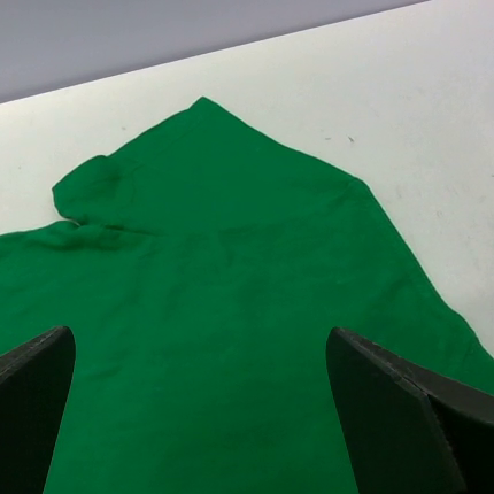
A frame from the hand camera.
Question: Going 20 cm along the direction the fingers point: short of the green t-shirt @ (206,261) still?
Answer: no

